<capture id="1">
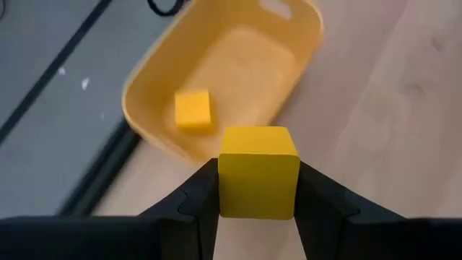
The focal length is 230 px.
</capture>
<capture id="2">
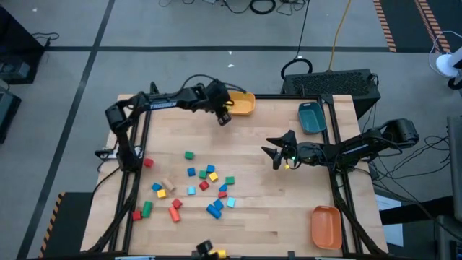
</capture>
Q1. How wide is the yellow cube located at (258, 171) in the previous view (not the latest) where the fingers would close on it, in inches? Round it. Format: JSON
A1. {"value_in": 1}

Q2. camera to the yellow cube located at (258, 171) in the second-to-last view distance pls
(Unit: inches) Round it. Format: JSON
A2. {"value_in": 3}

